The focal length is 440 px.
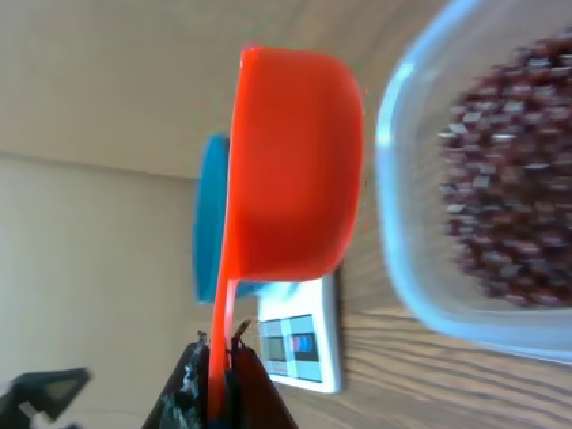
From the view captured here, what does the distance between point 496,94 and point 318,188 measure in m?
0.12

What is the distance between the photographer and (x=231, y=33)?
59.6 centimetres

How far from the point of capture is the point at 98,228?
3.745 feet

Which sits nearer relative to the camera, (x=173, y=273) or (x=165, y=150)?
(x=165, y=150)

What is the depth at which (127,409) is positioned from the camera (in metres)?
1.11

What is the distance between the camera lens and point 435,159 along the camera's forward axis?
19.7cm

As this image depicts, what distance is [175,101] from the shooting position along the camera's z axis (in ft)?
2.56

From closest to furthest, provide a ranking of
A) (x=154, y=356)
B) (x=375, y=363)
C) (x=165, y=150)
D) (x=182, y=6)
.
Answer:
(x=375, y=363) → (x=182, y=6) → (x=165, y=150) → (x=154, y=356)

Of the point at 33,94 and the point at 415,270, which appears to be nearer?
the point at 415,270

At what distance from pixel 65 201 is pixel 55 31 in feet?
2.12

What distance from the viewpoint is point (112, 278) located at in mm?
1141

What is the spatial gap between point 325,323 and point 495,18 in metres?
0.26

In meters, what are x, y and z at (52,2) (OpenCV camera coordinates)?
(-0.295, -0.270, 0.519)

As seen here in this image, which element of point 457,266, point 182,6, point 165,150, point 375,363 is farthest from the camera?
point 165,150

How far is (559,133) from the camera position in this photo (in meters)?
0.16

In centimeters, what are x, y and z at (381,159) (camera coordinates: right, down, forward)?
(4.1, -2.4, 20.0)

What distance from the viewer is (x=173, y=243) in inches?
47.14

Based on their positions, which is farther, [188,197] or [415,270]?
[188,197]

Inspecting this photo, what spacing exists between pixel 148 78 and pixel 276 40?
23.0 centimetres

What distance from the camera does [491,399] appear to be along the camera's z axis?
230 millimetres

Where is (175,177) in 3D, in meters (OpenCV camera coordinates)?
(-0.305, -0.103, 1.196)

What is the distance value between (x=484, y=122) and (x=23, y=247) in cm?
118.5

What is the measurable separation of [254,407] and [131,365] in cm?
119.9
